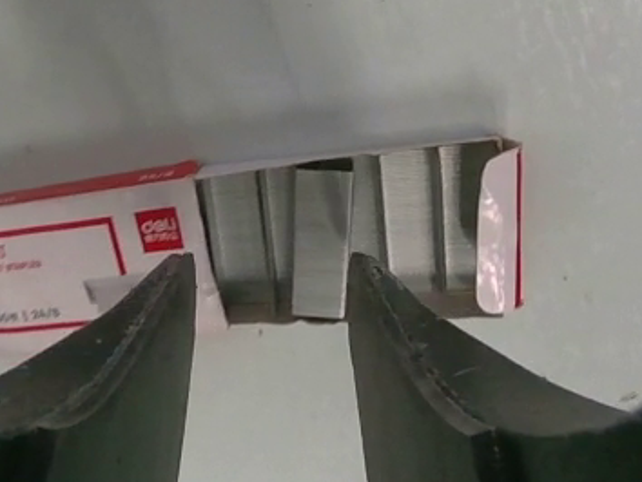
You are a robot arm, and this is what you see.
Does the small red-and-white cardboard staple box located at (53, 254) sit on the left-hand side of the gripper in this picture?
Yes.
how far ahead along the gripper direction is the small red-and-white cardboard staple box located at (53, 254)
Still 1.2 centimetres.
